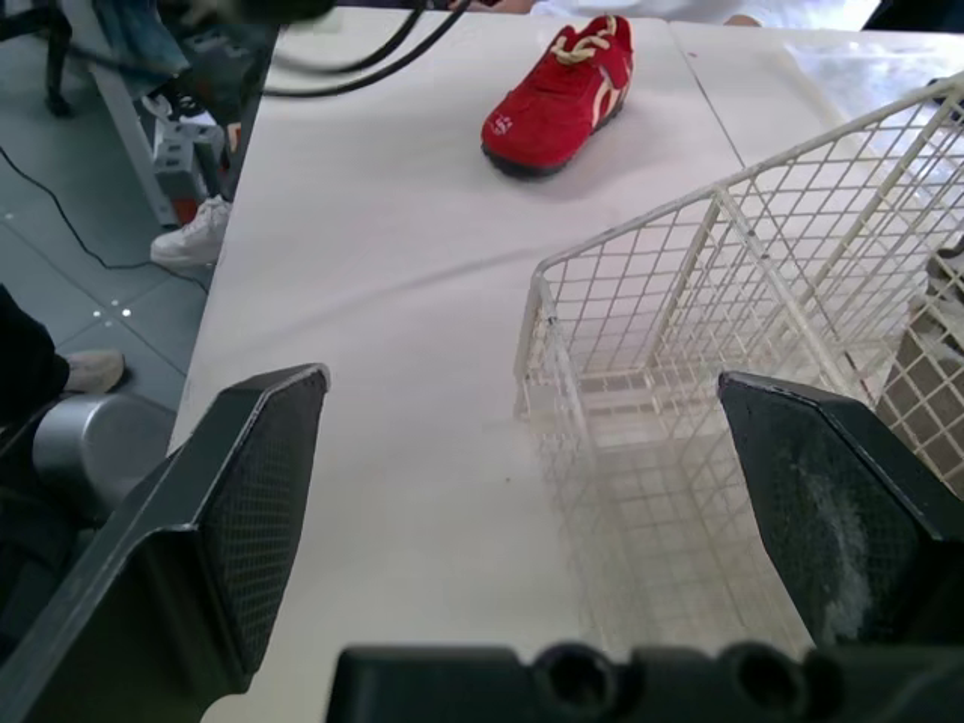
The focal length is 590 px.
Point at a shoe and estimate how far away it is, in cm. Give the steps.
Location: (574, 91)
Edges: (532, 69), (601, 127)
Size in pixels = sqrt((601 - 532)^2 + (127 - 69)^2) = 90 px
Actual size: about 6.7 cm
Depth = focal length * actual size / size in pixels = 590 * 6.7 / 90 = 43.9 cm
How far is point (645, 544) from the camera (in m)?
0.254
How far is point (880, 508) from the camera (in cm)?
6.3
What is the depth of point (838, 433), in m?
0.070
